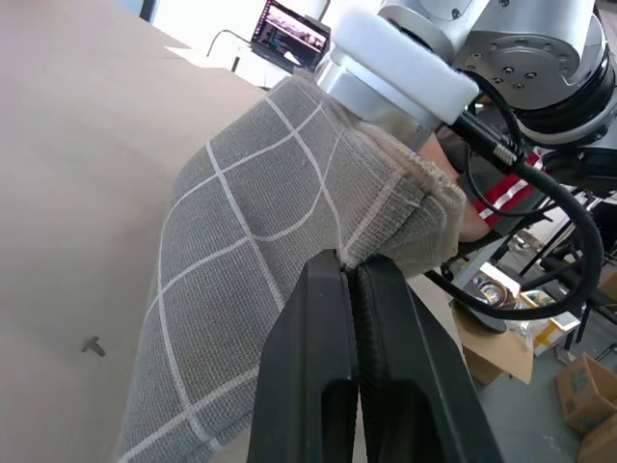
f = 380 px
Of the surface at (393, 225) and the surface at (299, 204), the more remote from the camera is the surface at (299, 204).
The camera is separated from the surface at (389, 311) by 69 millimetres.
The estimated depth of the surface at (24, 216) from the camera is 166 millimetres.
